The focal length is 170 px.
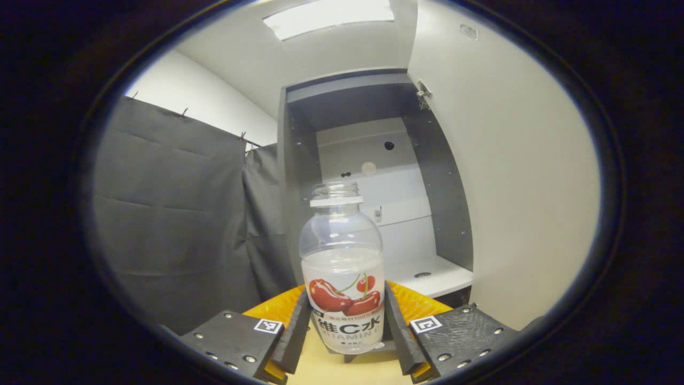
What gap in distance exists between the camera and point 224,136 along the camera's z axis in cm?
103.1

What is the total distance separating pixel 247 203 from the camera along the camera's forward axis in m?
1.013

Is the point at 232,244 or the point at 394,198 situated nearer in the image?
the point at 394,198

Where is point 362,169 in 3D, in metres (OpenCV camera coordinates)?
(0.072, -0.092, 0.578)

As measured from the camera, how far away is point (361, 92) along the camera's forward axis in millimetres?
375

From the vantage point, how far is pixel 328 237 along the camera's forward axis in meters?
0.108

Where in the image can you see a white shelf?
(427, 275)

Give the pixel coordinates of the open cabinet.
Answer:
(374, 176)

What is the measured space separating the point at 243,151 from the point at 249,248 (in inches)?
34.76

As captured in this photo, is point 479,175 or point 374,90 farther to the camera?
point 374,90

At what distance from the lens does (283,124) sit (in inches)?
13.96

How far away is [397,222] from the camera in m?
0.555

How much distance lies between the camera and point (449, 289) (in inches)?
10.09

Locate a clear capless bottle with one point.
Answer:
(342, 267)

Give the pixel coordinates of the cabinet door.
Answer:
(507, 176)

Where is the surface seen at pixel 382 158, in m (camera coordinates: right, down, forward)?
(0.146, -0.138, 0.571)

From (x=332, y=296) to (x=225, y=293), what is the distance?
40.46 inches

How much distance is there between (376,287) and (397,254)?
0.508 m

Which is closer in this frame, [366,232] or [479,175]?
[366,232]

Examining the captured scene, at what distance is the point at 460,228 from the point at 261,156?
1.257 m

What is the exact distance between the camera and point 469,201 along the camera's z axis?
261mm
